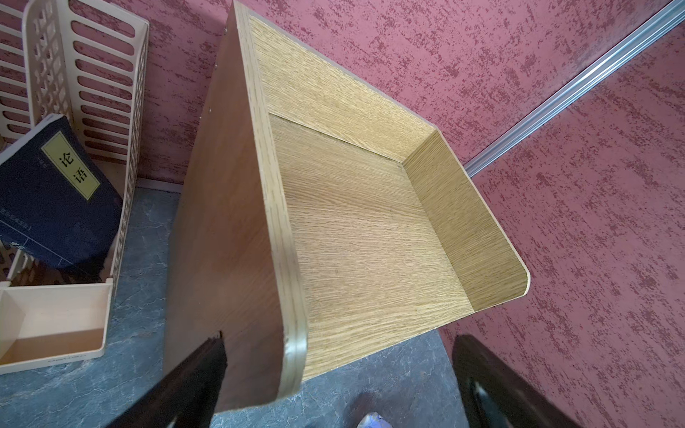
**How far should I advance the hand so its fingertips are level with the dark blue book at pixel column 56, row 193?**
20.7 centimeters

**The dark blue book at pixel column 56, row 193 sideways from the fingers: how far?**
34.3 centimeters to the left

